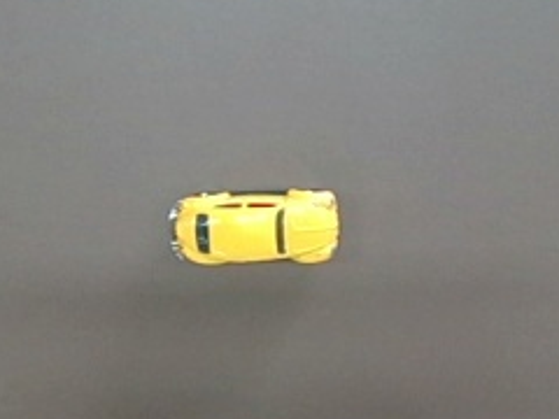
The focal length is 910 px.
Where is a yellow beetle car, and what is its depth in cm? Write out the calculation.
Pixel: (248, 226)
Endpoints: (171, 226), (338, 226)
Apparent size = 338 - 171 = 167 px
Real size ≈ 10.8 cm
Distance = focal length × real size / apparent size = 910 × 10.8 / 167 = 58.9 cm
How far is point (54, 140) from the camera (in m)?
0.60
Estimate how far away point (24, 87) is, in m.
0.59
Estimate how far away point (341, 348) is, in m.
0.62
